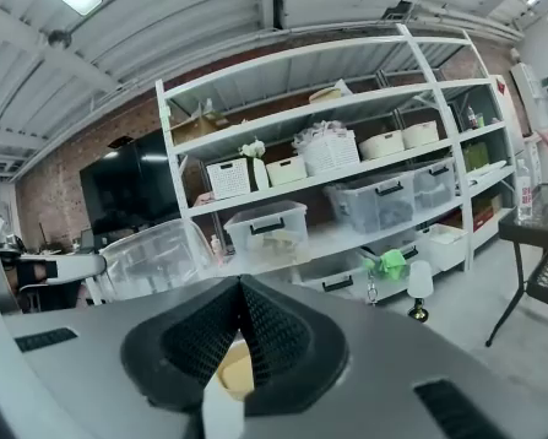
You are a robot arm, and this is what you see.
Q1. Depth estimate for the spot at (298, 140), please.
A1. roughly 1.201 m

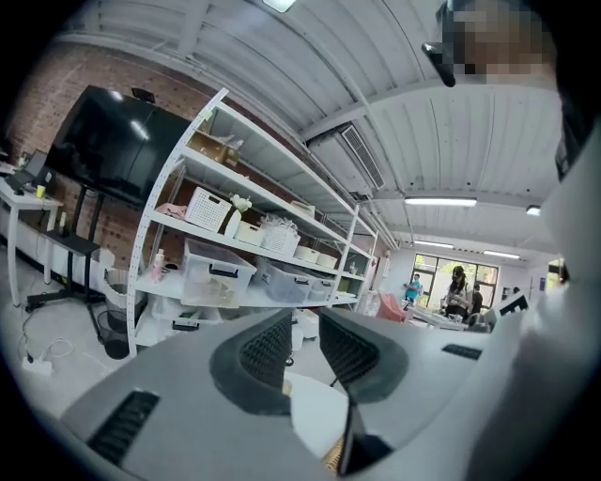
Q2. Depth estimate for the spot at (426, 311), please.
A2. roughly 1.520 m

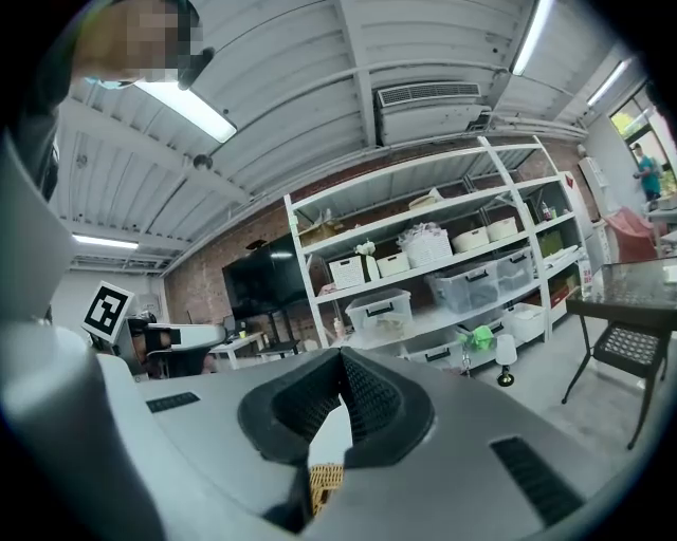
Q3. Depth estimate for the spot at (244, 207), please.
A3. roughly 2.177 m

